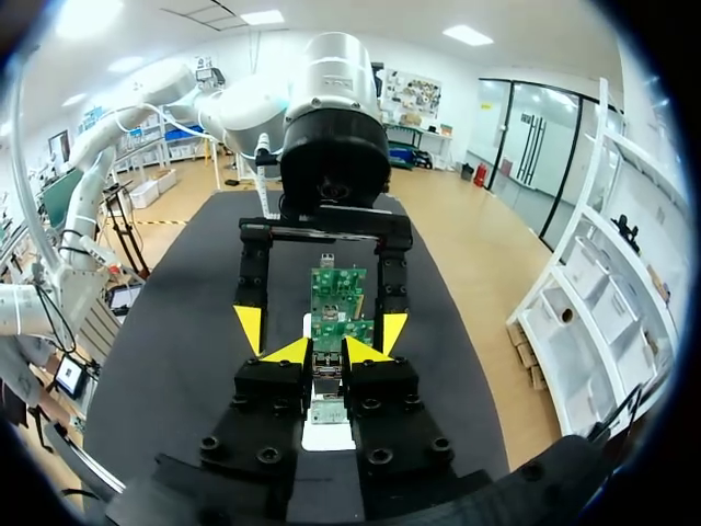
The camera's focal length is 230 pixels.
> Check whether the distance from the camera to the point at (448, 397) is below 0.1m.
no
> Can you tell how far the point at (183, 340) is from the camera? A rough figure will do.
roughly 0.31m
> What distance separates the point at (515, 203) from the camera? A rough figure will do.
roughly 3.05m
> Roughly how far is the point at (515, 330) from the point at (484, 228) in the actual scene? A rough figure will do.
roughly 1.52m
> How far off is the point at (183, 340) from the point at (175, 277)? A rough figure will do.
roughly 0.18m
> State how much farther from the camera the point at (520, 356) is than the point at (175, 277). A rough figure will do.
roughly 0.61m
> What distance is there between the point at (515, 203) and the point at (520, 356)? A rough figure will do.
roughly 3.17m
